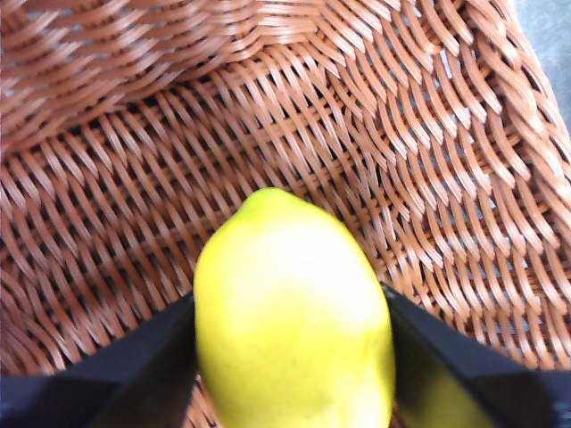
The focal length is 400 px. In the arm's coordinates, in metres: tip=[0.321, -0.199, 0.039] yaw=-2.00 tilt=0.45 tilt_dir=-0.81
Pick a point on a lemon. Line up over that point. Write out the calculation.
Lemon: at (295, 311)
Going straight down, the gripper lands at: (292, 296)
Offset right in the image ≈ -0.006 m
Offset up in the image ≈ 0.003 m
Image right, in the arm's axes = (cos(yaw), sin(yaw)) = (cos(-2.00), sin(-2.00)) = (-0.416, -0.909)
Image up, in the arm's axes = (-sin(yaw), cos(yaw)) = (0.909, -0.416)
Move = offset right × image right + offset up × image up = -0.006 × (-0.416, -0.909) + 0.003 × (0.909, -0.416) = (0.005, 0.004) m
Target = tip + move = (0.321, -0.199) + (0.005, 0.004) = (0.326, -0.195) m
Length of the move = √(0.005² + 0.004²) = 0.006 m
Lined up already (within 0.02 m)? 0.006 < 0.02, so yes
